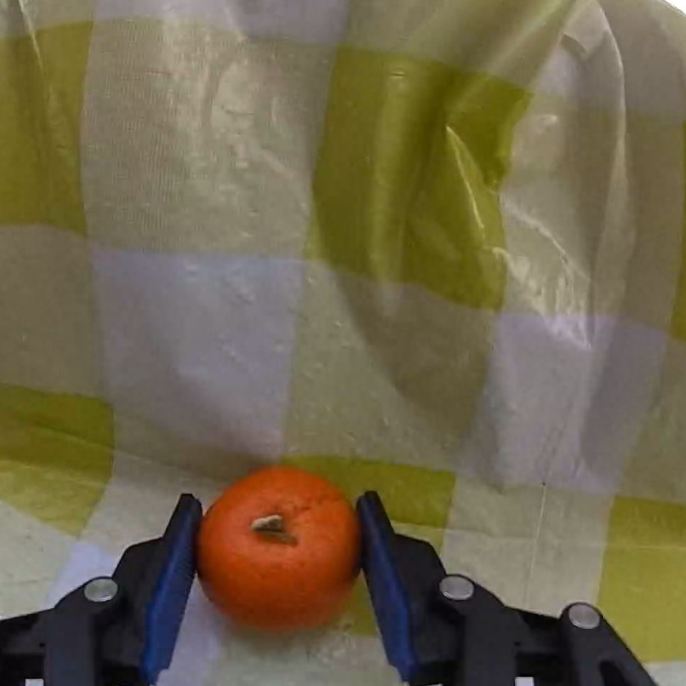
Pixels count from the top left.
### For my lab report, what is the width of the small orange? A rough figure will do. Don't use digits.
Thirty-eight millimetres

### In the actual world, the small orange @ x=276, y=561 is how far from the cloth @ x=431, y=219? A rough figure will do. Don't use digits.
Eighty-one millimetres

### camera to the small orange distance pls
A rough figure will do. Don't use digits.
Ninety-four millimetres

